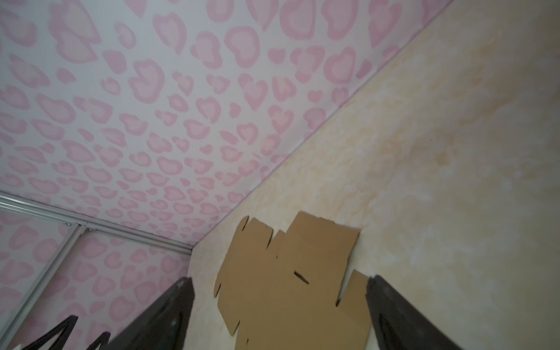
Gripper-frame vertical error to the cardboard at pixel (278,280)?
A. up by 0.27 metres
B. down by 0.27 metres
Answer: B
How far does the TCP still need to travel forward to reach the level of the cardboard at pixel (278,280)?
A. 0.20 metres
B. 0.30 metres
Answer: A
